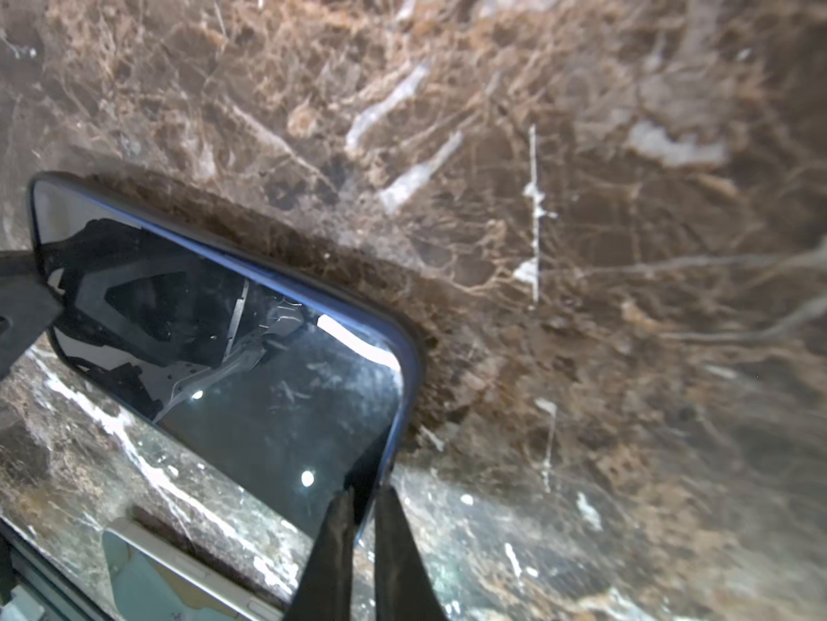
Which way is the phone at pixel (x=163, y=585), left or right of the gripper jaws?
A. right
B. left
B
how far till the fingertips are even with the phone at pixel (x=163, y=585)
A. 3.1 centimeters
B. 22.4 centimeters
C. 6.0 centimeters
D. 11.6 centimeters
A
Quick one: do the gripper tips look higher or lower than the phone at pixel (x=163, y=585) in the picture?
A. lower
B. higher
B
